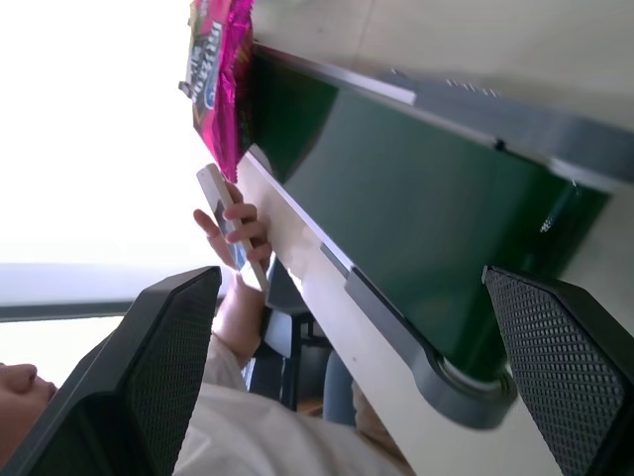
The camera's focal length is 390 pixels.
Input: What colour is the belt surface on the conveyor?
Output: The conveyor's belt is dark green.
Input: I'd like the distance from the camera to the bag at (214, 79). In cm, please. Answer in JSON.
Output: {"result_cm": 29.1}
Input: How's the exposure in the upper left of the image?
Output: Overexposed, blown out to white
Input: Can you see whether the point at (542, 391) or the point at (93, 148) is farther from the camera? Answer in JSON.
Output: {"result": "point at (93, 148)"}
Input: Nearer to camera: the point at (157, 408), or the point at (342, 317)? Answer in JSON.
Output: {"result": "point at (157, 408)"}
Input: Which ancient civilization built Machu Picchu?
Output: The Inca
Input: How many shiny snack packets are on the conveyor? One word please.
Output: One
